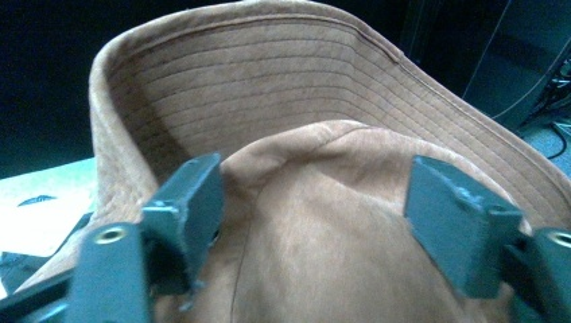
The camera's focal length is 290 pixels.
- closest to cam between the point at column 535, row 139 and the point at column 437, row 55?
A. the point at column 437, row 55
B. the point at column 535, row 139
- A
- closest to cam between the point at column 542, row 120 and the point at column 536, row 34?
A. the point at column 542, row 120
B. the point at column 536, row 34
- B
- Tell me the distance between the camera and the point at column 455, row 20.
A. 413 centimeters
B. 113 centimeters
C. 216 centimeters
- B
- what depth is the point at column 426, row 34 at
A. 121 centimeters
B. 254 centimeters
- A
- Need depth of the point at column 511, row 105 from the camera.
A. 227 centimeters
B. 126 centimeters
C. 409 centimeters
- B
